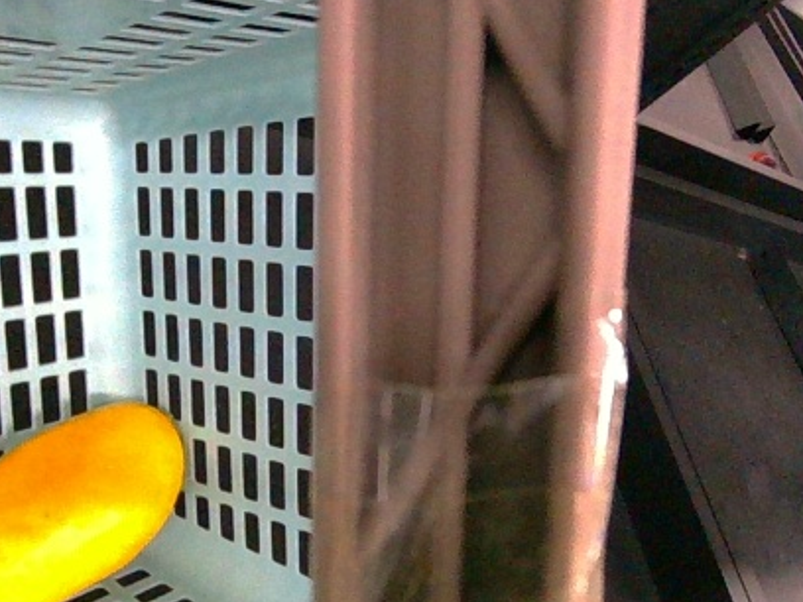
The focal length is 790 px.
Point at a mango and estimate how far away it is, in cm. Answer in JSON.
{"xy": [48, 528], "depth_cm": 28.0}
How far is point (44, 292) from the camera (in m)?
0.331
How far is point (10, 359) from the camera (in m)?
0.324
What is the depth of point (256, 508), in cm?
31.6
